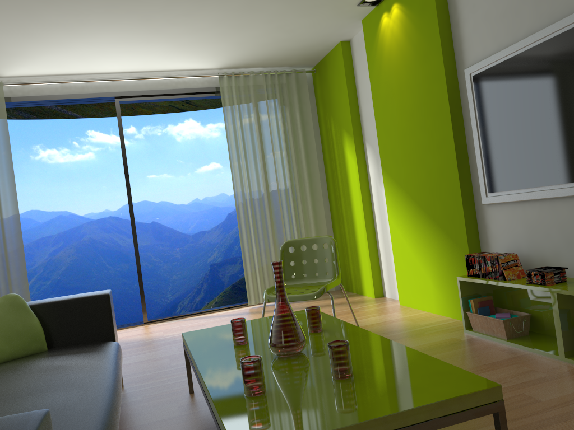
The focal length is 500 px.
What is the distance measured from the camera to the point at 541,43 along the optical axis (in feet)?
9.09

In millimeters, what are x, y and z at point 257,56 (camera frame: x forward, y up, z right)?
(5171, 1653, -312)

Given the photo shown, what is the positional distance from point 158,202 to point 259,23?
25.1 feet

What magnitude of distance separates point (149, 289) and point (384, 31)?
8654mm

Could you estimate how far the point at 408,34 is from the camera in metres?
3.87

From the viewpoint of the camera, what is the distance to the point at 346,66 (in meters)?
5.04

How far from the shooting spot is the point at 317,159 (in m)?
5.87

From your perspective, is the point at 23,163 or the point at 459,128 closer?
the point at 459,128

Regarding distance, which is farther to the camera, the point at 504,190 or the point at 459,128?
the point at 459,128

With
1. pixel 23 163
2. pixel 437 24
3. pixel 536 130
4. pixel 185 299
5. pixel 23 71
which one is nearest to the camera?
pixel 536 130

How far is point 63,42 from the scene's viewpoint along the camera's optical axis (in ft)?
13.7

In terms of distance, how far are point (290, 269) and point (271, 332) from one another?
167cm

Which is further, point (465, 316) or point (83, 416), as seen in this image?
point (465, 316)

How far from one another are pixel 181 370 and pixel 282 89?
3.46 metres

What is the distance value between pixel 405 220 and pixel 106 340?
101 inches

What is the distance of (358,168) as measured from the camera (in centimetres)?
504

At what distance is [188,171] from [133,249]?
2159 mm

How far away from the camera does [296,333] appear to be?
2068mm

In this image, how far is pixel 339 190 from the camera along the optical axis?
18.2 feet

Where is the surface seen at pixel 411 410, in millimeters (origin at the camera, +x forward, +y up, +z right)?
(1395, -548, 348)

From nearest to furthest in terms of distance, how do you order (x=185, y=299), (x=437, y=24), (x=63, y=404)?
(x=63, y=404) → (x=437, y=24) → (x=185, y=299)

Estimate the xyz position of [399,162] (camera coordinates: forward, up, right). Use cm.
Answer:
(424, 45, 96)

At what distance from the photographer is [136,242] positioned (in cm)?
528
